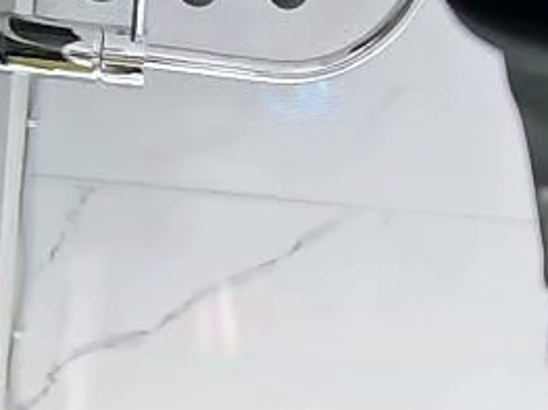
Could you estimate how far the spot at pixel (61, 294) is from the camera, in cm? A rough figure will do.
The range from the camera to the spot at pixel (61, 294) is 62cm.
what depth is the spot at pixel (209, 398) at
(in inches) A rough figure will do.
Relative to the camera, the spot at pixel (209, 398) sits at a depth of 27in.
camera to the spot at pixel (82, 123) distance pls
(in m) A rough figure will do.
The range from the camera to the spot at pixel (82, 123) is 0.57m.
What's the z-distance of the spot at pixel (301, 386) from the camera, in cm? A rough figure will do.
The distance from the camera to the spot at pixel (301, 386) is 68cm.
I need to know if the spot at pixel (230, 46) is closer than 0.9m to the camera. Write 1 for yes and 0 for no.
1
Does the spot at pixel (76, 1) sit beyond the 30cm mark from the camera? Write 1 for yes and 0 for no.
1
